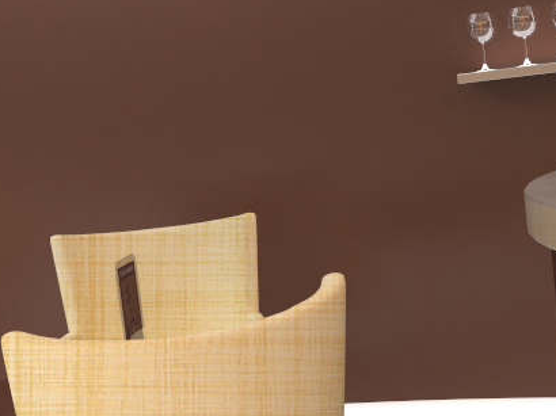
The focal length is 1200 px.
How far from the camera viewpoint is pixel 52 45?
5098 mm

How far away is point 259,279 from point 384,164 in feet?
2.37

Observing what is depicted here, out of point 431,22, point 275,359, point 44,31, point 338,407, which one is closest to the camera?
point 275,359

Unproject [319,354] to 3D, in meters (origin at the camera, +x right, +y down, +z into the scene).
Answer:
(0.08, 0.29, 2.34)

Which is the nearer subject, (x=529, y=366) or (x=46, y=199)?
(x=529, y=366)

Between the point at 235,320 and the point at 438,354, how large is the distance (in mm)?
1084

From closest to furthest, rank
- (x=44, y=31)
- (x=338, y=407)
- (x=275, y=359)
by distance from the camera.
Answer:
1. (x=275, y=359)
2. (x=338, y=407)
3. (x=44, y=31)

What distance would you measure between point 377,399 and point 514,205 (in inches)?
39.1

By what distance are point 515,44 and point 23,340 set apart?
117 inches

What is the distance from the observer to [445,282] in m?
4.90

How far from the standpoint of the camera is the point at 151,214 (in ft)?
16.8

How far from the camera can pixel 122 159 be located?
16.8 feet

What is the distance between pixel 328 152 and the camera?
16.3 feet

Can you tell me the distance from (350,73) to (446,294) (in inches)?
38.5

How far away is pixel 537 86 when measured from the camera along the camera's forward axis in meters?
4.68

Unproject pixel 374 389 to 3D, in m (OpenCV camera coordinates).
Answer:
(0.40, 0.76, 5.03)

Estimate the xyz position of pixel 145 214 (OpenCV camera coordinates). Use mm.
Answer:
(-567, 29, 5129)

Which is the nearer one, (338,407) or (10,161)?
(338,407)

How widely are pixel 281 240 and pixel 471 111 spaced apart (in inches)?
37.3

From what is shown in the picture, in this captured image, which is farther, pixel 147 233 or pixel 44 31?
pixel 44 31

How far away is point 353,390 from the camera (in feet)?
16.6

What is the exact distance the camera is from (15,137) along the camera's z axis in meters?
5.15

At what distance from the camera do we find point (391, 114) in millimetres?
4882
